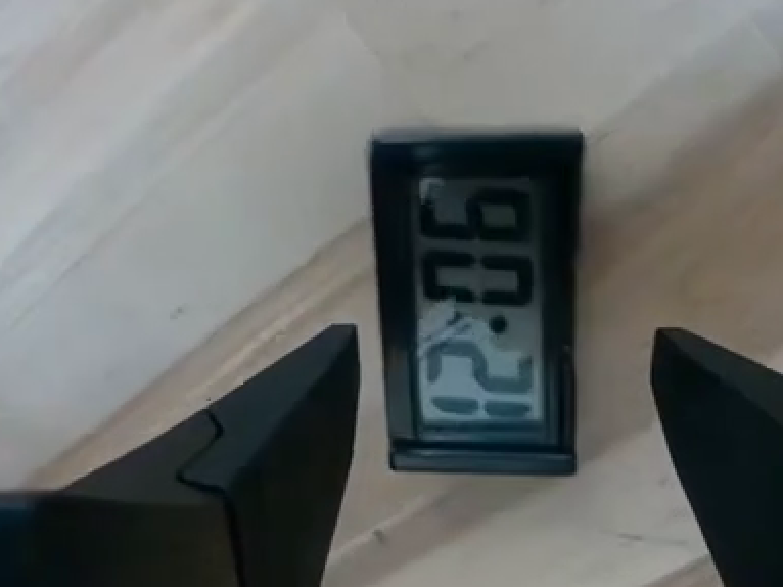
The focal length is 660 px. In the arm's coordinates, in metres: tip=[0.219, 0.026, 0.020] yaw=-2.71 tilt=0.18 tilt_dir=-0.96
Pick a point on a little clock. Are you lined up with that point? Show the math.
Little clock: pixel (477, 295)
Spot straight below the gripper: (500, 337)
Error right in the image ≈ -0.005 m
Error up in the image ≈ 0.009 m
Image right, in the arm's axes = (cos(yaw), sin(yaw)) = (cos(-2.71), sin(-2.71)) = (-0.908, -0.418)
Image up, in the arm's axes = (-sin(yaw), cos(yaw)) = (0.418, -0.908)
Move = error right × image right + error up × image up = -0.005 × (-0.908, -0.418) + 0.009 × (0.418, -0.908) = (0.008, -0.006) m
Target = tip + move = (0.219, 0.026) + (0.008, -0.006) = (0.227, 0.020) m
Distance to move = √(0.008² + (-0.006)²) = 0.010 m
Lined up (within 0.02 m)? 0.010 < 0.02, so yes
